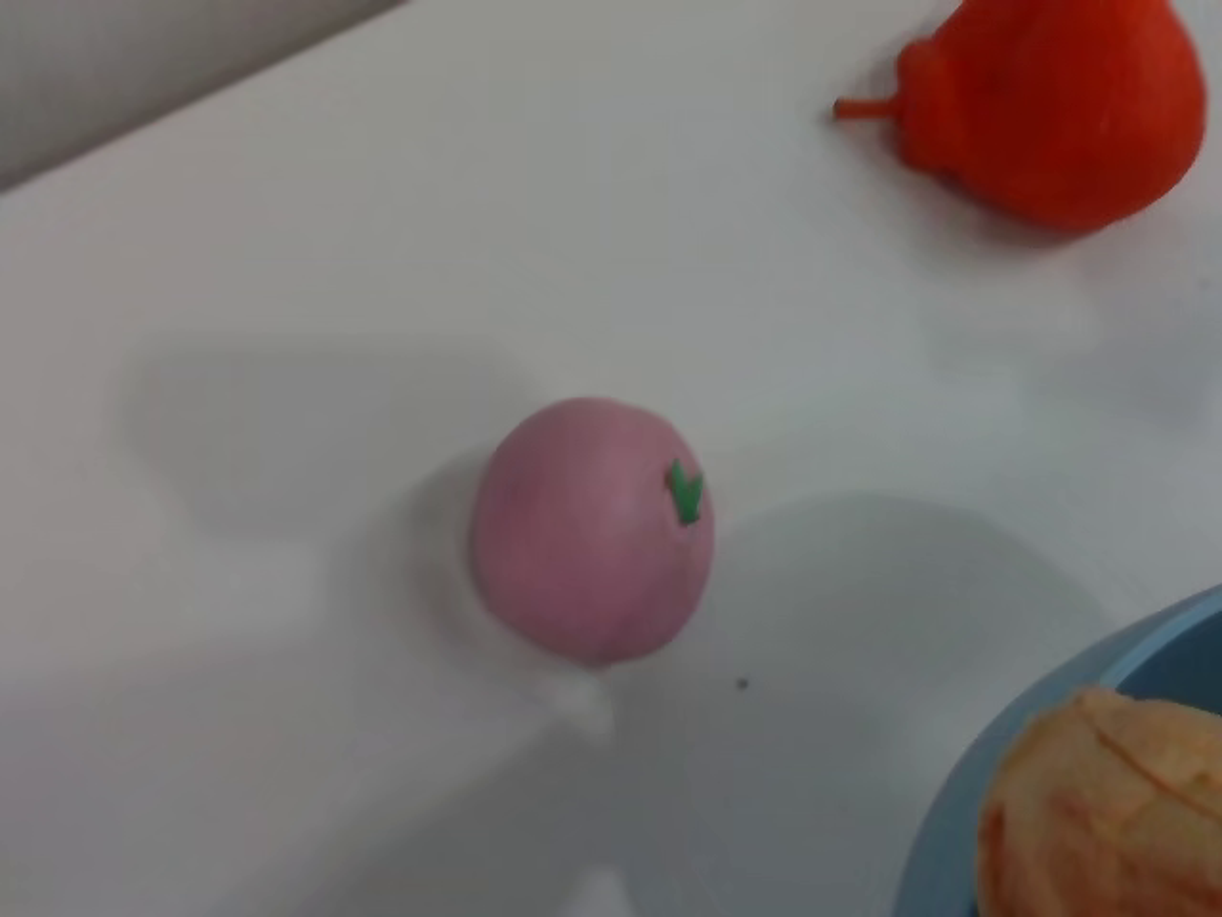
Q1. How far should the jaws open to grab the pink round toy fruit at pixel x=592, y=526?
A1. 5.9 cm

